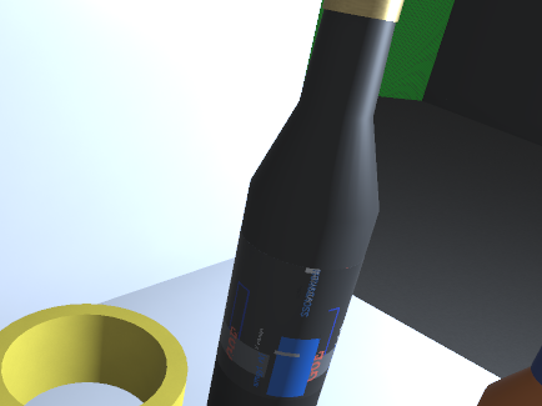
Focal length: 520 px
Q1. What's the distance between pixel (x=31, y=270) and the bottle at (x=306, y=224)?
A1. approx. 0.19 m

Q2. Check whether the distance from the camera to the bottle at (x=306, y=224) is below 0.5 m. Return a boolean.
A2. true

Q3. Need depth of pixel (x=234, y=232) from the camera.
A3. approx. 0.45 m

